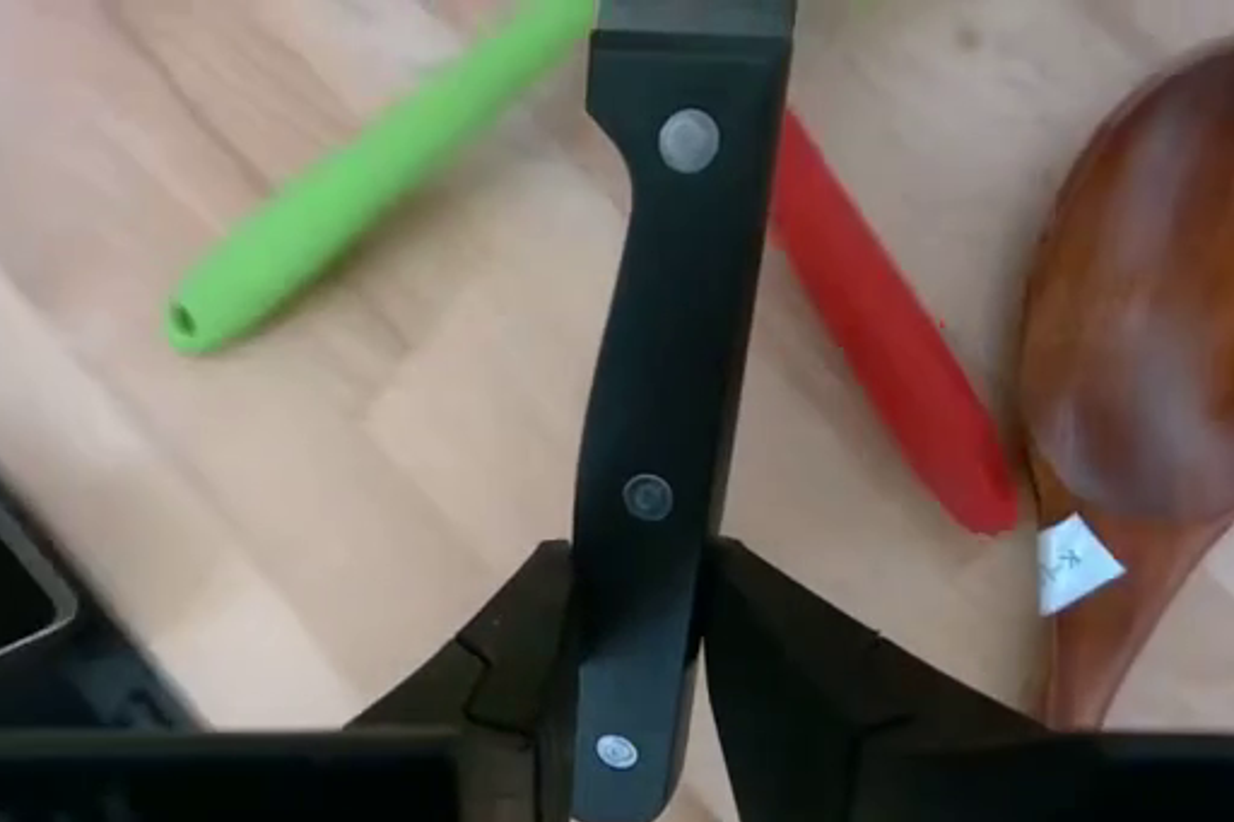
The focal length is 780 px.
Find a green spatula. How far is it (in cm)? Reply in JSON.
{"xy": [374, 169], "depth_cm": 14.7}
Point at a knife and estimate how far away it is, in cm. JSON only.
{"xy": [656, 411], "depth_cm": 9.1}
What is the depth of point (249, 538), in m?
0.183
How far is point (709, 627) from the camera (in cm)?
9.3
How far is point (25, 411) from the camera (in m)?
0.198
